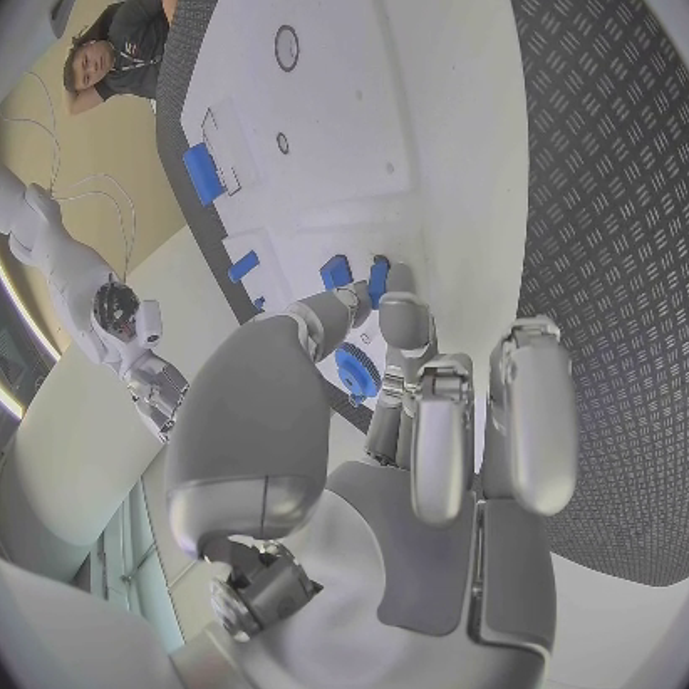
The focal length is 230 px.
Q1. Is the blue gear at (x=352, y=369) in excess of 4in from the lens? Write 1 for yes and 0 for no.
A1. 1

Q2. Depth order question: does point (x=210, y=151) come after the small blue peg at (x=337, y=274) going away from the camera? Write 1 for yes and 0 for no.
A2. 1

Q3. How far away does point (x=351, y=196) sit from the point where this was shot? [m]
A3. about 0.115m

